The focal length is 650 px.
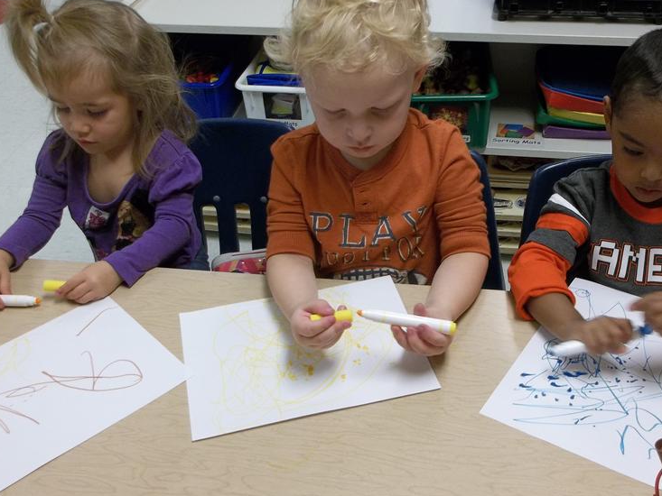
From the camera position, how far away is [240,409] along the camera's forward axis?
29.2 inches

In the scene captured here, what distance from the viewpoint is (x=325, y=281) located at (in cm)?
93

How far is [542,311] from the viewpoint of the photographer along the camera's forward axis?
805mm

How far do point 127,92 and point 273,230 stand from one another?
1.14 ft

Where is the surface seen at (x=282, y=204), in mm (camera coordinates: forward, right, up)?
(1001, -74, 67)

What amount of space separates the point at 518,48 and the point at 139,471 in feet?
5.48

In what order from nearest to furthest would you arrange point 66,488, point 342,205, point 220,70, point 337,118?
point 66,488
point 337,118
point 342,205
point 220,70

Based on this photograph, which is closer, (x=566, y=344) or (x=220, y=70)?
(x=566, y=344)

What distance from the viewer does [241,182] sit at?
126 cm

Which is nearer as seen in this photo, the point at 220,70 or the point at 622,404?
the point at 622,404

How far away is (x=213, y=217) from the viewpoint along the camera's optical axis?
207cm

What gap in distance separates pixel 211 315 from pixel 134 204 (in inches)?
14.9

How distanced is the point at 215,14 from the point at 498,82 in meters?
0.88

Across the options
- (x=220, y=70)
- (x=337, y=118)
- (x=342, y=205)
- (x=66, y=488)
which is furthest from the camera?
(x=220, y=70)

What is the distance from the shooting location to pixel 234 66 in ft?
6.26

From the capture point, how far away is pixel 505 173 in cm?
190

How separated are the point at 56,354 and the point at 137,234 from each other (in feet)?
1.24

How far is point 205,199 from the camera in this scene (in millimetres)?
1287

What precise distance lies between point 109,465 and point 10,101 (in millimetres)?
2728

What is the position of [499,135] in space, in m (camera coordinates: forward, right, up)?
(1.79, 0.47, 0.31)

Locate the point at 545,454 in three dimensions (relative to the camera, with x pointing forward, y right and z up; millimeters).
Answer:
(663, 220, -212)

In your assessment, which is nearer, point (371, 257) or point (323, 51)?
point (323, 51)

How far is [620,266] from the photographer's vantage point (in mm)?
931
